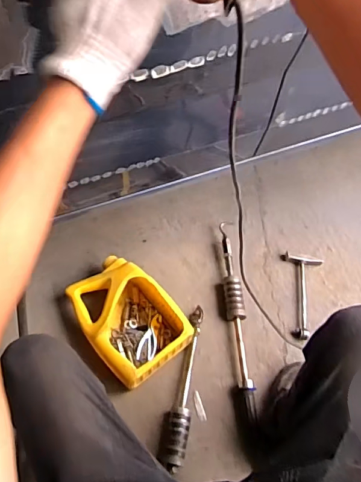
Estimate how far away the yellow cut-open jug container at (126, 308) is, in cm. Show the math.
Endpoints: (75, 282), (150, 375)
Actual span ≈ 29.5 cm
Span in pixels = √((150 - 75)² + (375 - 282)²) = 119 px
Focal length ≈ 410 px
Depth = focal length × actual span / span in pixels = 410 × 29.5 / 119 = 101.6 cm
